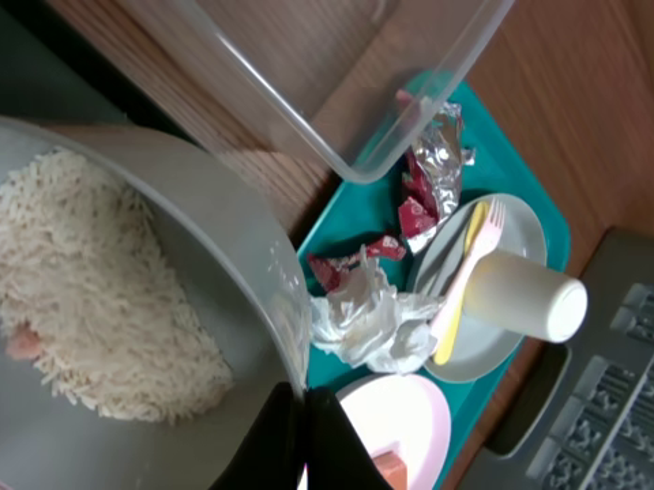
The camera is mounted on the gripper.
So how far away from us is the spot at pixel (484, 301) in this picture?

Estimated at 41.7 centimeters.

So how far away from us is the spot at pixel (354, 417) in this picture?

Estimated at 39.4 centimeters.

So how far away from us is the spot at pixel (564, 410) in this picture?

Estimated at 49.6 centimeters.

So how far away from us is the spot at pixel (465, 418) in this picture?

Estimated at 47.9 centimeters.

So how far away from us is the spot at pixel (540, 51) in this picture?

Estimated at 43.1 centimeters.

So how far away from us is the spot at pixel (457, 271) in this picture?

Estimated at 41.4 centimeters.

